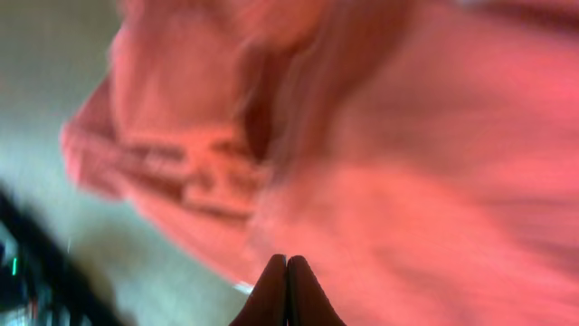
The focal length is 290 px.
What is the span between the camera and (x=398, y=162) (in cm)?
14.2

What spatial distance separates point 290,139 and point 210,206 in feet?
0.235

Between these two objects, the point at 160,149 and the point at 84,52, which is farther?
the point at 84,52

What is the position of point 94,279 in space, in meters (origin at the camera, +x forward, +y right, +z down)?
(0.315, -0.208, 0.127)

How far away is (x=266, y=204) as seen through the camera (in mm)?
178

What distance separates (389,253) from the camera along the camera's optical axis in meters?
0.150

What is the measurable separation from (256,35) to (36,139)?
0.329 metres

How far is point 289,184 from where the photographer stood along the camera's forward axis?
0.170m

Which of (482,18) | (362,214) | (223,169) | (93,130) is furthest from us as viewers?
(93,130)

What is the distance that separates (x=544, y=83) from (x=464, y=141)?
0.034 metres

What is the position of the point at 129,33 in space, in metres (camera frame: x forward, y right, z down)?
(0.188, -0.101, -0.083)

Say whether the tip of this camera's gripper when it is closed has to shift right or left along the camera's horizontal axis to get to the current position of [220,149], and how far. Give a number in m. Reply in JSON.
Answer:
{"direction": "left", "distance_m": 0.040}

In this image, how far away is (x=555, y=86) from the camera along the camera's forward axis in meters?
0.110

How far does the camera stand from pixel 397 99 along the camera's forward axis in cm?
13.8

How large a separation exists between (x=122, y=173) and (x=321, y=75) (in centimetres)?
16.2

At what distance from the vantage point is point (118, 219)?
10.91 inches

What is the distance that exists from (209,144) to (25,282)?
1.047ft

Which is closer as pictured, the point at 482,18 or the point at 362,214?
the point at 482,18

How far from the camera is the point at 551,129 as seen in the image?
0.112 m

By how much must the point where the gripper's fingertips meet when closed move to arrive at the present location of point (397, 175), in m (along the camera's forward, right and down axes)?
(0.048, 0.054, -0.029)

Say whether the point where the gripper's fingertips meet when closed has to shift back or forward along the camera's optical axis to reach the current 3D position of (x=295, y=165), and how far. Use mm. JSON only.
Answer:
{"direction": "forward", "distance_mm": 72}

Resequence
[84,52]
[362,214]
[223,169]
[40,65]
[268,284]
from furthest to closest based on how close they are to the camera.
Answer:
[40,65], [84,52], [223,169], [362,214], [268,284]

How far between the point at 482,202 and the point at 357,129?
0.210 ft

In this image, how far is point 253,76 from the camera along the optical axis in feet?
0.548

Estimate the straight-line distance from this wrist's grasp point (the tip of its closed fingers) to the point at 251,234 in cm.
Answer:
9.4

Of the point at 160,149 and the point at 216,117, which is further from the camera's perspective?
the point at 160,149

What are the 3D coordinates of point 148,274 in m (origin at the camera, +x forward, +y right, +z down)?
(0.265, -0.126, 0.102)
